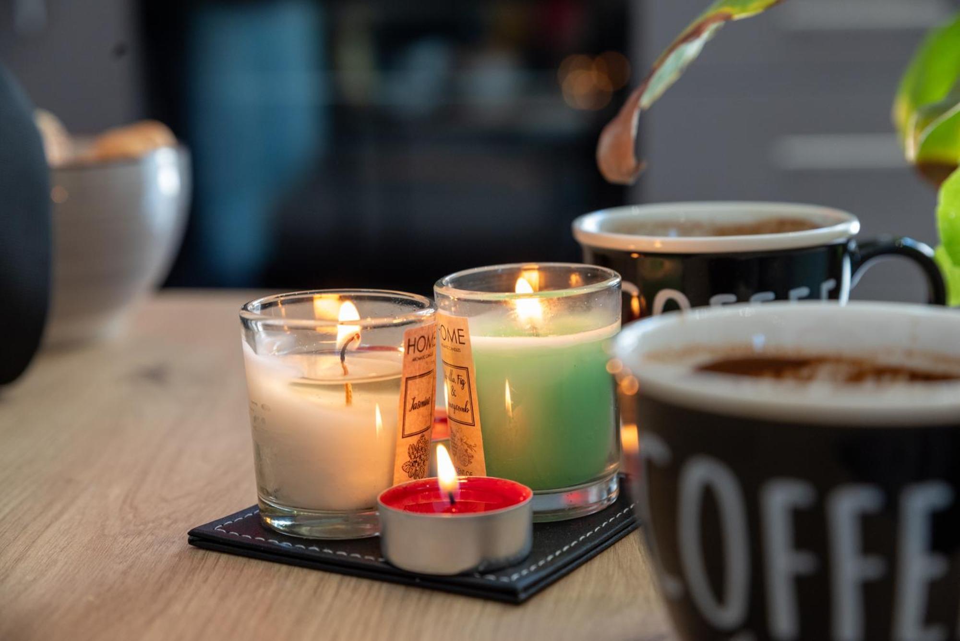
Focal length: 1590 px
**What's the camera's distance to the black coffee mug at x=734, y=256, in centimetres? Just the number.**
45.1

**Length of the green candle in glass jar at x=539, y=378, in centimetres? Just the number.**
7.0

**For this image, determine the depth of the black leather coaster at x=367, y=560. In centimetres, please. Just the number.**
40.7

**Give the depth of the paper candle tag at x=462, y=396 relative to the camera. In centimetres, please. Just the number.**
43.2

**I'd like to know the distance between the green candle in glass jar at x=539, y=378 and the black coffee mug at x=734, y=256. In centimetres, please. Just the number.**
7.0

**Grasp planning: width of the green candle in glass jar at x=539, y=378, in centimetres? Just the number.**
4.3

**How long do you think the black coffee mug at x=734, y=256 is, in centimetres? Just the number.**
10.2

